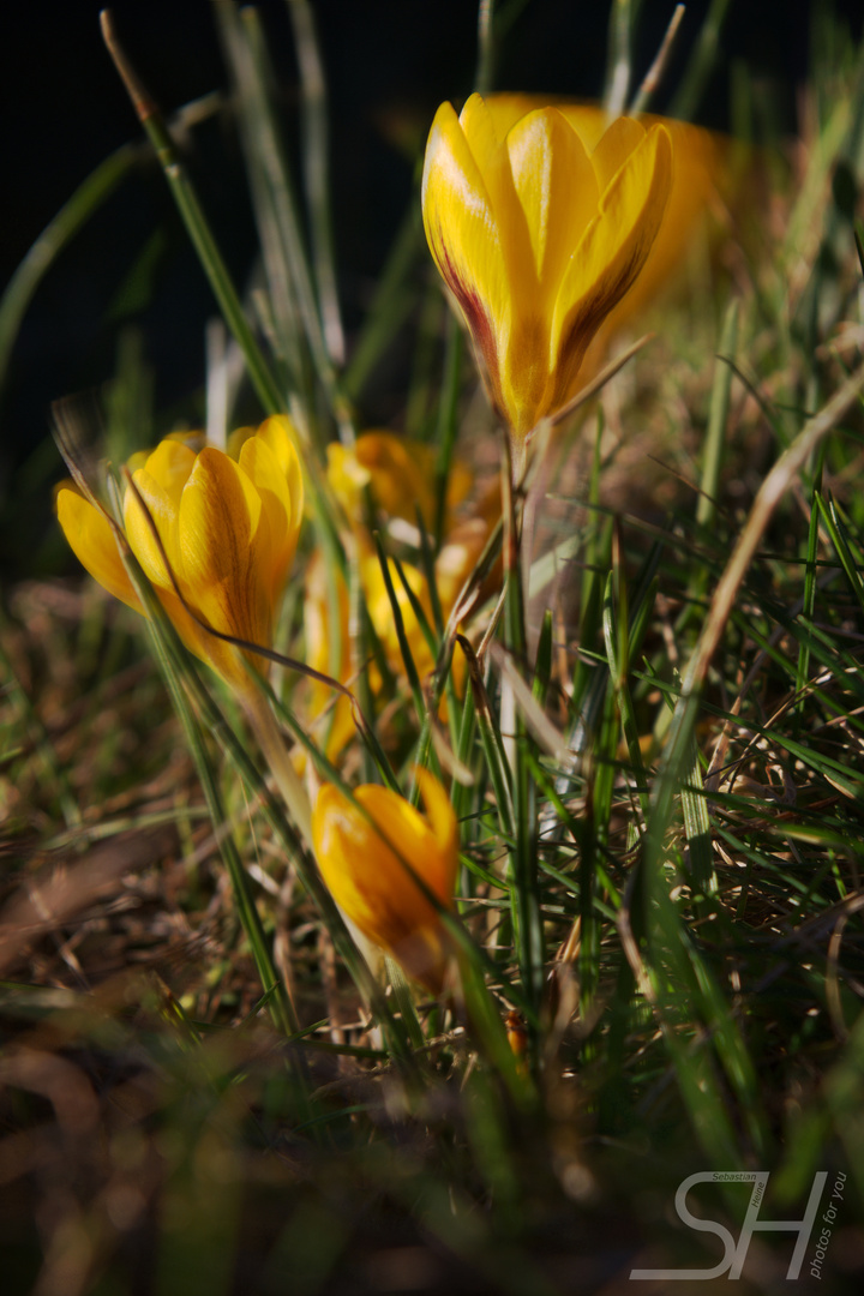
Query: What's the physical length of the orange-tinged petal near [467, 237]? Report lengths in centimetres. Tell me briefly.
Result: Approximately 3.3 cm.
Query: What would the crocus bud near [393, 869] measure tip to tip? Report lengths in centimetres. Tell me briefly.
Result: Maybe 2.3 cm.
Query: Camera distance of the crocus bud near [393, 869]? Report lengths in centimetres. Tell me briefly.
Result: Looks like 9.8 cm.
